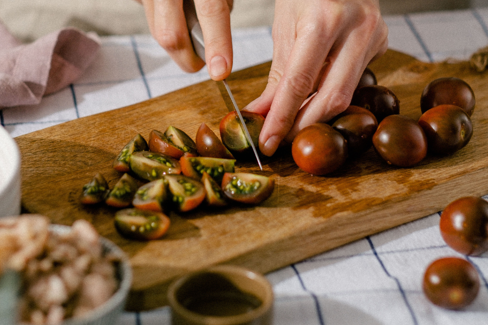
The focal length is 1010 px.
How far is the point at <314, 196> from where the picture was taken?

Around 27.5 in.

checking depth order, the tomato slice at <206, 166> or the dark red tomato at <451, 283> nearer the camera?

I'd say the dark red tomato.

The point at <176, 220> or the point at <63, 249>: which one is farther away from the camera?

Looks like the point at <176, 220>.

Estimate depth: the point at <281, 281>.

Roughly 25.1 in.

From the dark red tomato at <451, 283>, how far is the tomato slice at <206, 166>?

Around 7.3 in, point to point.

The point at <63, 249> and the point at <176, 220>: distance?

Roughly 5.6 in.

